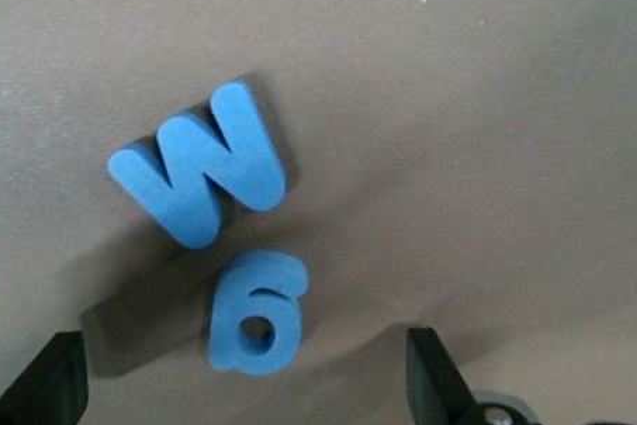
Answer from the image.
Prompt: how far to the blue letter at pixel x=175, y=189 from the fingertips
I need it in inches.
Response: 2.3 inches.

